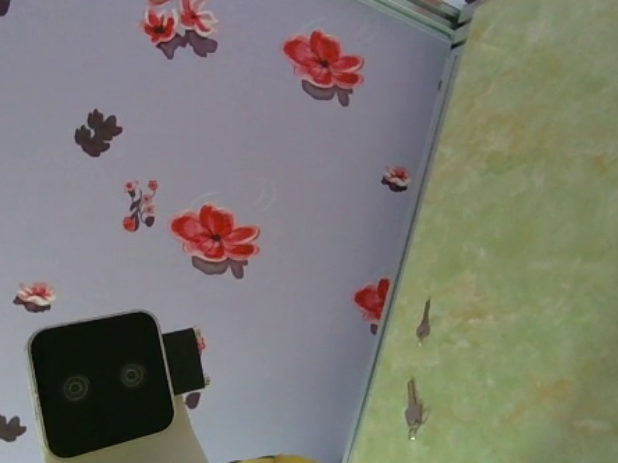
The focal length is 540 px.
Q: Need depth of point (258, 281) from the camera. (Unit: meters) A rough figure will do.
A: Approximately 0.72 m.
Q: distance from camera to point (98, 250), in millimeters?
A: Approximately 646 mm.
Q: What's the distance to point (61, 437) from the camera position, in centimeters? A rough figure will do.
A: Approximately 15 cm.
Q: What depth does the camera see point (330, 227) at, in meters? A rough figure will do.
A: Approximately 0.76 m.
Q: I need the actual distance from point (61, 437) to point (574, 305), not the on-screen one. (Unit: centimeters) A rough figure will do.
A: Approximately 42 cm.
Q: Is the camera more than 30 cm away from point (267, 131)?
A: Yes.
